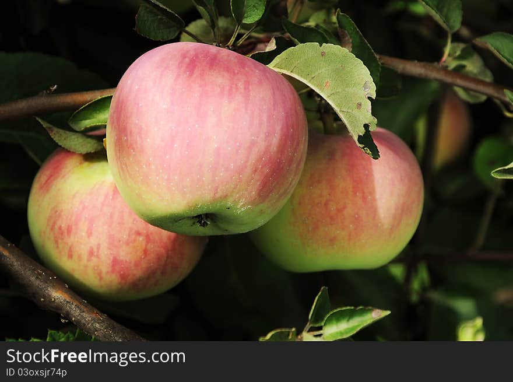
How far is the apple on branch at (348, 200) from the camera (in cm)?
120.1
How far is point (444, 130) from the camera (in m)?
1.74
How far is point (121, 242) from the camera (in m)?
1.19
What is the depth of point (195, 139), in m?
1.14
